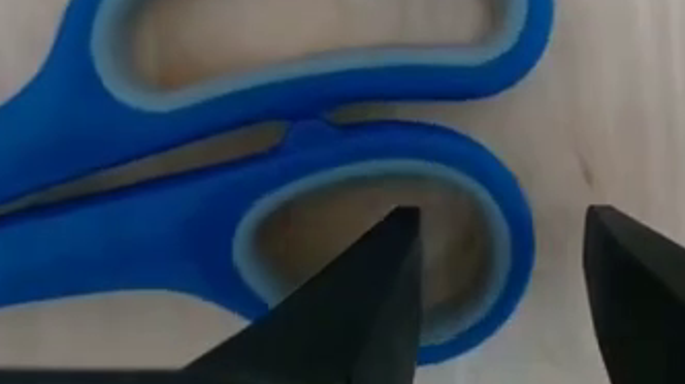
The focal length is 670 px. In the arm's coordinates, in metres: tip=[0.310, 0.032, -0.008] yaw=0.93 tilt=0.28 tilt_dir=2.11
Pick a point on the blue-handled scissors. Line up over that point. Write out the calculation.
Blue-handled scissors: pixel (165, 122)
Going straight down, the gripper lands at: (501, 228)
Gap right in the image ≈ -0.050 m
Gap up in the image ≈ 0.019 m
Image right, in the arm's axes = (cos(yaw), sin(yaw)) = (cos(0.93), sin(0.93)) = (0.598, 0.802)
Image up, in the arm's axes = (-sin(yaw), cos(yaw)) = (-0.802, 0.598)
Move = gap right * image right + gap up * image up = -0.050 * (0.598, 0.802) + 0.019 * (-0.802, 0.598) = (-0.045, -0.029) m
New position = tip + move = (0.310, 0.032) + (-0.045, -0.029) = (0.265, 0.003) m
Distance to move = sqrt((-0.045)^2 + (-0.029)^2) = 0.054 m
Already lined up (within 0.02 m)? 0.054 >= 0.02, so no
